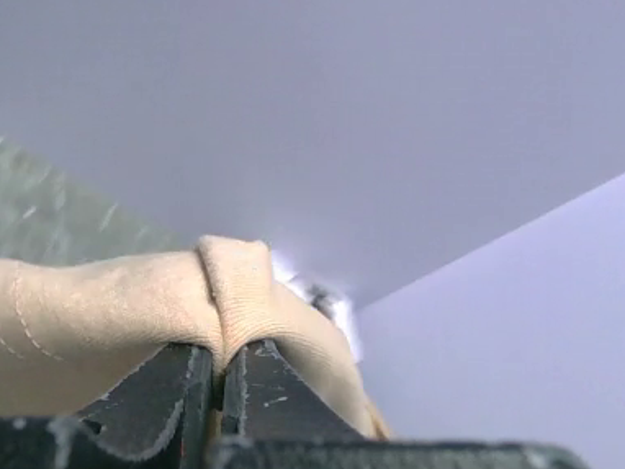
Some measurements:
### Which one is closer to the lens, point (483, 125) or point (339, 244), in this image?
point (483, 125)

### Give me the range from the camera to point (8, 232). Measure in cm.
70.0 cm

### What distance separates point (43, 365) from the camera (cm)?
13.4 cm

### From this vantage point, how far off is point (323, 72) (cm)?
77.2 cm

### camera to point (215, 219) distance pls
Measure in cm.
94.7 cm

### Could you check if point (228, 316) is closer to the camera than 8 cm?
no

